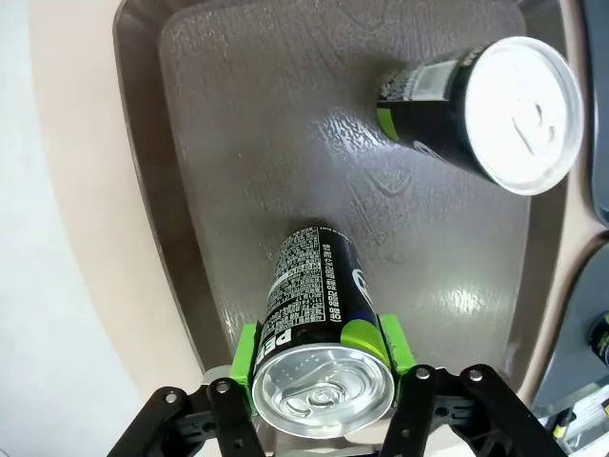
[request] Depth reading at pixel column 506, row 370? Measure in inches. Leave out the unit.
[reply] 11.7
[request] Work out how far pixel column 292, row 78 is from the camera's viewpoint. Measure in inches. Leave out the unit.
[reply] 7.3
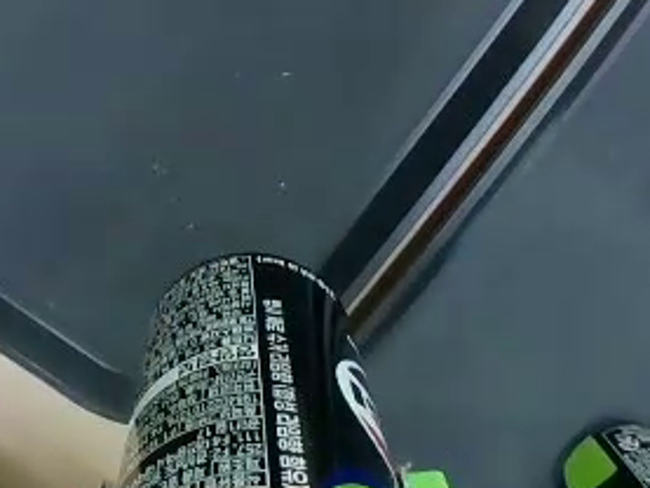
[request] Depth reading at pixel column 12, row 242? Measure in inches. Leave out the unit.
[reply] 11.6
[request] Work out how far pixel column 299, row 456 is from the camera's viewpoint. Measure in inches. Leave out the unit.
[reply] 4.9
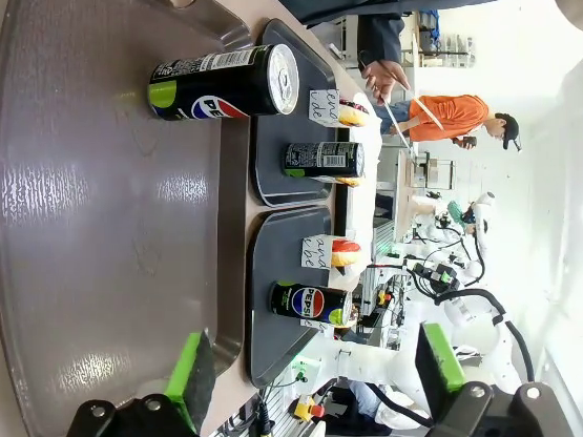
[request] Depth reading at pixel column 5, row 306? Measure in inches. Leave out the unit.
[reply] 7.3
[request] Work out how far pixel column 312, row 395 is from the camera's viewpoint. Measure in inches. Leave out the unit.
[reply] 47.3
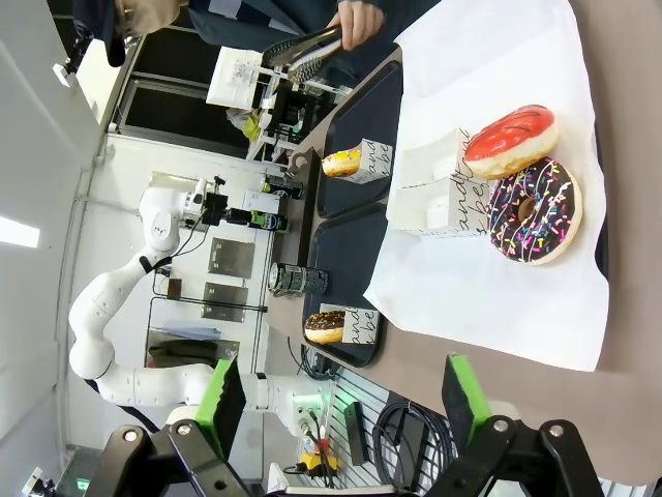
[request] Depth reading at pixel column 355, row 168? Measure in inches. Leave out the unit.
[reply] 23.2
[request] Work out how far pixel column 74, row 109 is from the camera's viewpoint. Measure in inches. Leave out the unit.
[reply] 83.5
